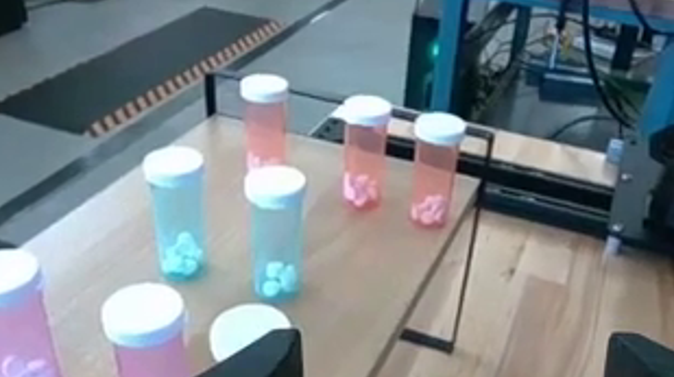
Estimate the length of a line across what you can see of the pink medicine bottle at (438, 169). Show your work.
True span ≈ 6.5 cm
Opposite edges: (435, 228), (441, 114)
Span in pixels = √((441 - 435)² + (228 - 114)²) = 114 px
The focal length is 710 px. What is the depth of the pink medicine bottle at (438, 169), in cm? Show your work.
Distance = focal length · true span / span in pixels = 710 · 6.5 / 114 = 40.5 cm
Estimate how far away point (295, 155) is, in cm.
45.6
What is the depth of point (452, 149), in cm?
38.2
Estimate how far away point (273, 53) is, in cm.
329.8
